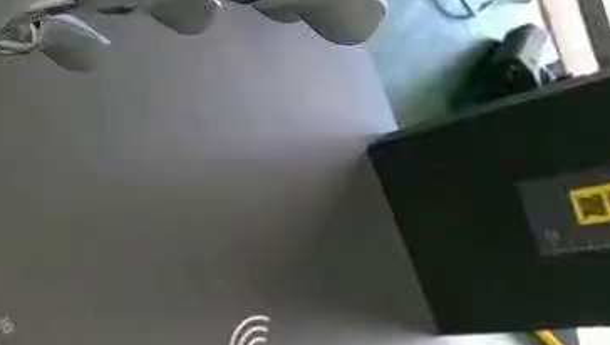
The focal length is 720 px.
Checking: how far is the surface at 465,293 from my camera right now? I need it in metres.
Maybe 0.459 m.
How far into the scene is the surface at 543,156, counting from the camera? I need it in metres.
About 0.405 m from the camera.
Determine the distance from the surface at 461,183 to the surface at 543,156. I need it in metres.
roughly 0.050 m
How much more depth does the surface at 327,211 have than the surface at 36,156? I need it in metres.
Something like 0.138 m.
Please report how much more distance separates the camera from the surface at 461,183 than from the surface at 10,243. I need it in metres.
It's 0.163 m deeper.
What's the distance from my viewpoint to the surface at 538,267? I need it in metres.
0.423 m or so.
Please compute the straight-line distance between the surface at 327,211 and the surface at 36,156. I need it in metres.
They're about 0.189 m apart.
